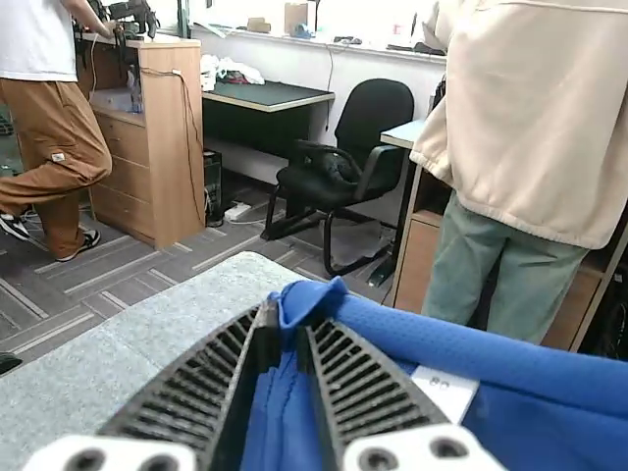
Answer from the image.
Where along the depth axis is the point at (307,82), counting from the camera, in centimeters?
Close to 262.2 cm.
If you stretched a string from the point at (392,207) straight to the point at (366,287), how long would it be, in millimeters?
~624 mm
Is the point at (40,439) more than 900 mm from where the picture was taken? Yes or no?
No
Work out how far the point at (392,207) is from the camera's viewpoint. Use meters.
The depth is 2.567 m.
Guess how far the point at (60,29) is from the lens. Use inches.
64.2 in from the camera.
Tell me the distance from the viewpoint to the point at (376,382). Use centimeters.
I'd estimate 9.4 cm.
